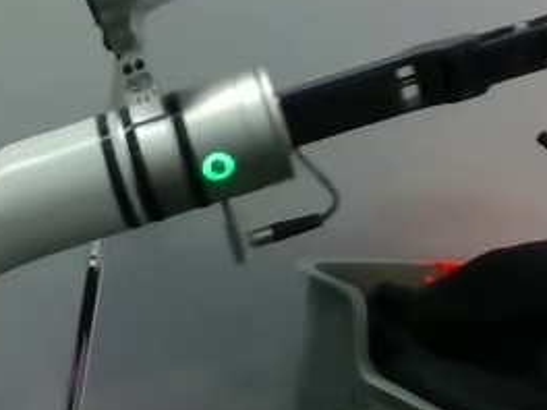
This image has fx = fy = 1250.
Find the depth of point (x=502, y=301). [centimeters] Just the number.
61.4

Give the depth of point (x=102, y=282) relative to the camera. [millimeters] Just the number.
775

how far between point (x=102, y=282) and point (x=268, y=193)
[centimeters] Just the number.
11.7

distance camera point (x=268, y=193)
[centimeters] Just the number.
78.8

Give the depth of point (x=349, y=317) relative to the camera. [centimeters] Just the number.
62.5

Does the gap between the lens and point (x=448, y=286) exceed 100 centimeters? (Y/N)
N

